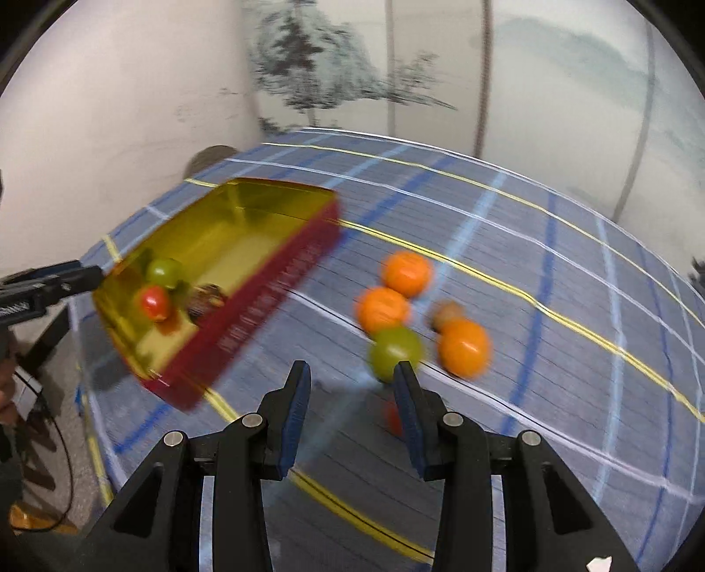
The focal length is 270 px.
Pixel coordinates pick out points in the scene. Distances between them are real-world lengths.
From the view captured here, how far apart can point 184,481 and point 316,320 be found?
0.166 m

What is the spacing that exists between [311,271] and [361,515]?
7.79 inches

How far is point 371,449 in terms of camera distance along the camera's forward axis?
14.4 cm

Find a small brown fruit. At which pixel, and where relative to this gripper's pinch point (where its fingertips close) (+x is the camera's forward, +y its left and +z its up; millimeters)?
(446,313), offset (54, -68, 26)

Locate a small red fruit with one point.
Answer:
[391, 417]

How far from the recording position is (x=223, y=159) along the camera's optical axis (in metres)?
1.393

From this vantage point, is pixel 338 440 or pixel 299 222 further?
pixel 299 222

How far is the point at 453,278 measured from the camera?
233 mm

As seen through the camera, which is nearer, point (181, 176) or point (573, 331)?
point (573, 331)

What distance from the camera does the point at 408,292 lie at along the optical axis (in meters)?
0.203

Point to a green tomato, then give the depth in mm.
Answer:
[393, 351], 155 mm

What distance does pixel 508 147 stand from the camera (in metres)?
0.617

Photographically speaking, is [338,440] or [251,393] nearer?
[338,440]

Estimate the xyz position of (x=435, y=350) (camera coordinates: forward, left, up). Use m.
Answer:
(0.186, -0.062, -0.037)

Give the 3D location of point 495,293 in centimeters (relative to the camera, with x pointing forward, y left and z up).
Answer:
(21.8, -13.1, 0.5)

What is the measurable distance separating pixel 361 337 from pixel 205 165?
5.455 feet

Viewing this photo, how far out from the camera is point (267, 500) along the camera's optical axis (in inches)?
4.84

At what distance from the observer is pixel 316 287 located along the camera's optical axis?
0.769ft

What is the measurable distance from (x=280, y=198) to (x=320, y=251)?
109mm

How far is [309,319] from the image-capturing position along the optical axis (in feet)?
0.697
